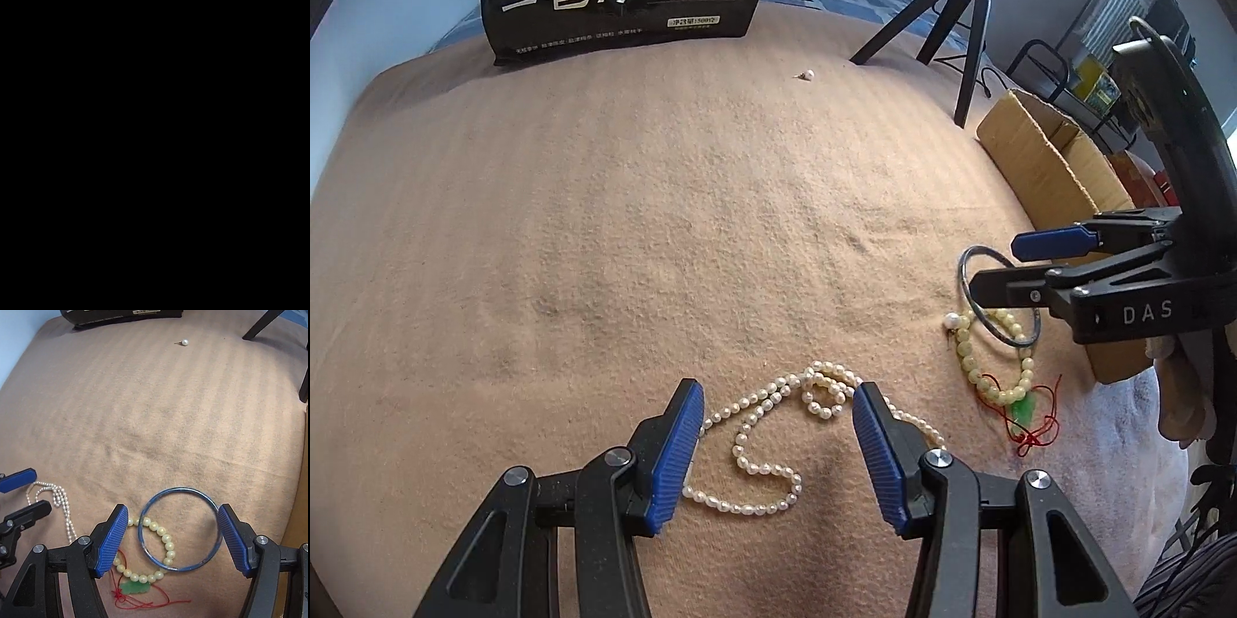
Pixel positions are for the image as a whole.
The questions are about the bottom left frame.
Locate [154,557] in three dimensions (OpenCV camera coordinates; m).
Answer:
(-0.001, 0.079, 0.127)

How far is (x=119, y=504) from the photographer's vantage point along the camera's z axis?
11.5 cm

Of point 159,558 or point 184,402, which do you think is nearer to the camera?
point 159,558

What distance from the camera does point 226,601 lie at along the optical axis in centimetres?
10.2

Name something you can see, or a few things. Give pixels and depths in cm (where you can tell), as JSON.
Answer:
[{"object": "loose pearl stud", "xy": [184, 342], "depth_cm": 17.0}, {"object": "blue bangle", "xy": [179, 527]}, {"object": "pale yellow bead bracelet", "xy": [168, 546]}]

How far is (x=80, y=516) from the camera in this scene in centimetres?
15.1

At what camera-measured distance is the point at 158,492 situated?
0.458ft

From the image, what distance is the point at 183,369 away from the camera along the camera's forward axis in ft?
0.538

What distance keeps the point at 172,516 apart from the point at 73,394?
0.628 feet

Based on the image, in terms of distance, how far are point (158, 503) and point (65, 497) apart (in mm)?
100

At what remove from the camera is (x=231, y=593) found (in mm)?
103

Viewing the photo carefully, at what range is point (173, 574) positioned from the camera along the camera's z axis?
12.0cm

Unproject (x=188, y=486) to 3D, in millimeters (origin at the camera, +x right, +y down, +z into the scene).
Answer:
(28, 19, 135)

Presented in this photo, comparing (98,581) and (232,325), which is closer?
(98,581)

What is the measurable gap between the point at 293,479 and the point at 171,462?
11.5 cm

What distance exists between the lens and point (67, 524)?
5.85 inches

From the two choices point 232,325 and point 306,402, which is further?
point 232,325

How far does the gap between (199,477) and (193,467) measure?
0.010m
